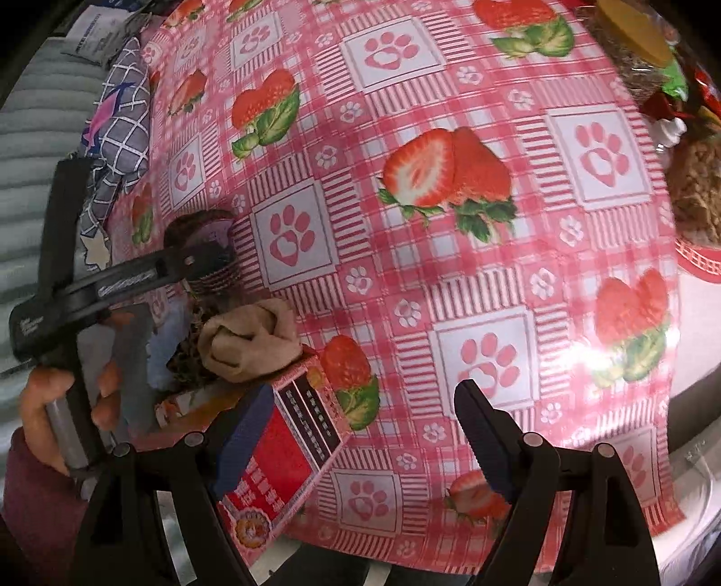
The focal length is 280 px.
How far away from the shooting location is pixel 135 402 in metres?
0.239

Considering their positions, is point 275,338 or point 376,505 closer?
point 275,338

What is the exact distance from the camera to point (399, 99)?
0.157 meters

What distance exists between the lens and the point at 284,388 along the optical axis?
6.79 inches

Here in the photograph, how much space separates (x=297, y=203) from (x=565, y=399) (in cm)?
25.1

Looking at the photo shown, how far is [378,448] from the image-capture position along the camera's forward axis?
218 mm

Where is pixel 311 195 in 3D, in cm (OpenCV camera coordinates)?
(-3.9, -8.4, 19.4)

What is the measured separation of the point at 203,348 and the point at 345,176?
159 mm

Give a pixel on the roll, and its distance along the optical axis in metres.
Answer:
(203, 230), 0.182 metres

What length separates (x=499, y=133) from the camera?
14.0cm

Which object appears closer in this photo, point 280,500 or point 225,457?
point 225,457

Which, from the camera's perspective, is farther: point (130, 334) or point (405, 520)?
point (130, 334)

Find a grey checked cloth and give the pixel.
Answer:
[122, 131]

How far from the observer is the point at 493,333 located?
169 millimetres

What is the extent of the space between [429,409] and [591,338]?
0.131m

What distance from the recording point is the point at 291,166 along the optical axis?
195mm

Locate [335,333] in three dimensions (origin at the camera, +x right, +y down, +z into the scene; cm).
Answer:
(-2.1, 2.0, 20.9)

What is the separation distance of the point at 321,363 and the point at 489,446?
0.160m

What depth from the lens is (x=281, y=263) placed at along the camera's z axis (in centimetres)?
21.4
